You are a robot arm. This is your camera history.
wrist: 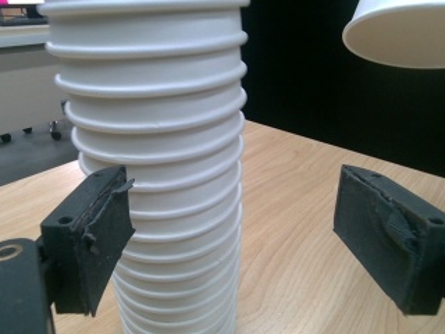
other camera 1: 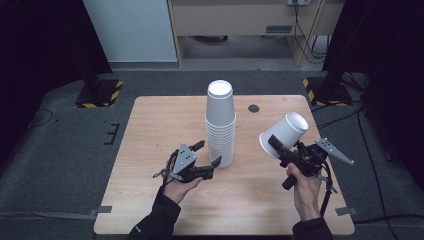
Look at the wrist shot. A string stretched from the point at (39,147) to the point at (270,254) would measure 198.0 centimetres.
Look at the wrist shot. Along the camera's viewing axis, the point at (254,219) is 35.5 centimetres out.
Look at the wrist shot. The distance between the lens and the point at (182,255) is 15.2 centimetres.
